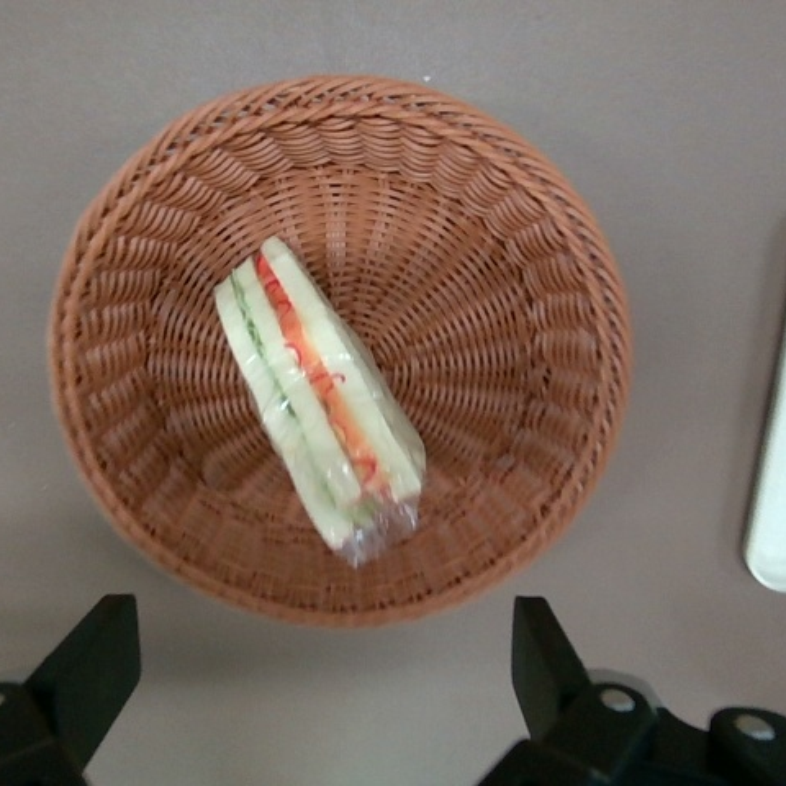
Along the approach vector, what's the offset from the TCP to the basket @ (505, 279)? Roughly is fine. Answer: 20 centimeters.
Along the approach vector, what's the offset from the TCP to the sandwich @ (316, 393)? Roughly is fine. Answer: 13 centimeters.
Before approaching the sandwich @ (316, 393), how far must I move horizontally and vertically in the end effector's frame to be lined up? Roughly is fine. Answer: 1 centimeter left, then 4 centimeters up.
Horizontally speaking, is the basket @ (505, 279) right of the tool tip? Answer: Yes.
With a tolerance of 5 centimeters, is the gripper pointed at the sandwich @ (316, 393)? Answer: Yes.
